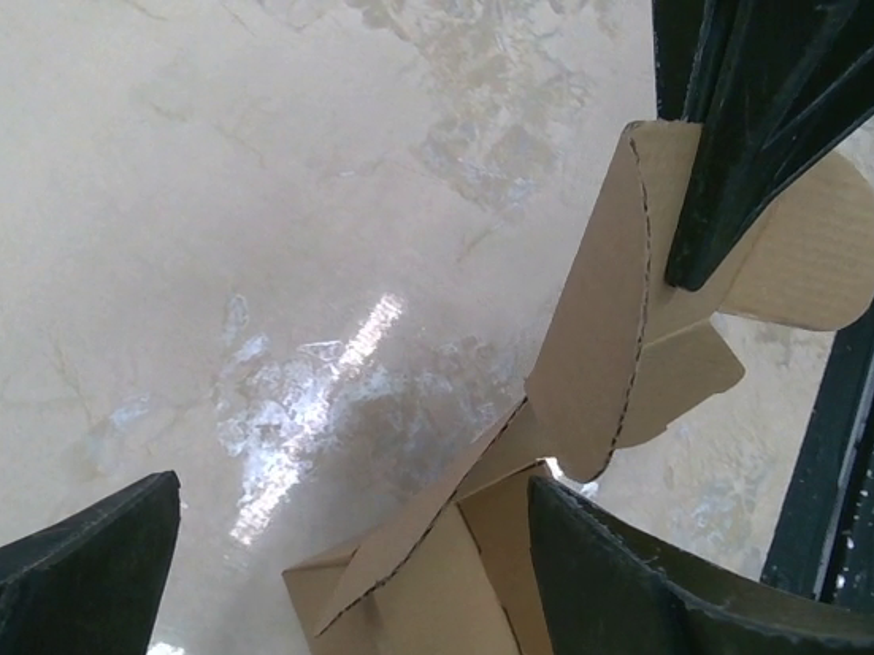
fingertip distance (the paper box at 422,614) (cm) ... 18.7
